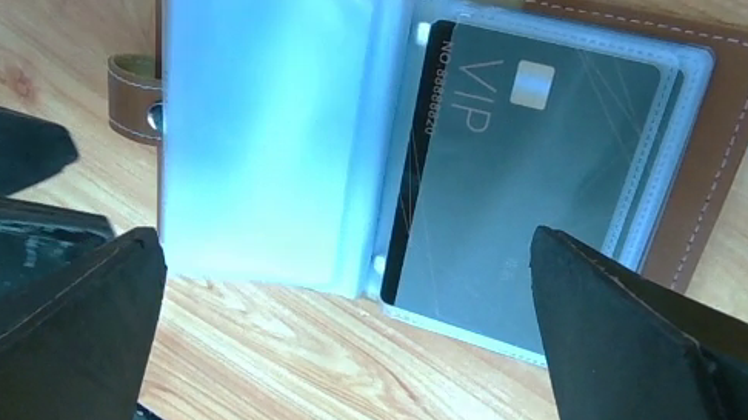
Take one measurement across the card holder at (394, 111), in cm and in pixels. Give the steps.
True span ≈ 16.8 cm
Opposite edges: (110, 91), (717, 210)
Span in pixels = sqrt((717 - 110)^2 + (210 - 91)^2) = 619 px
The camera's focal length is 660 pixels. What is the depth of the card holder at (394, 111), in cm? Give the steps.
Depth = focal length * true span / span in pixels = 660 * 16.8 / 619 = 17.9 cm
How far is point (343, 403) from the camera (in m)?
0.236
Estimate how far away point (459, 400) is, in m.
0.216
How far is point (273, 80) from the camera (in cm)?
17.6
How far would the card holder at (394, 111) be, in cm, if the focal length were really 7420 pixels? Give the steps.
Depth = focal length * true span / span in pixels = 7420 * 16.8 / 619 = 201.4 cm
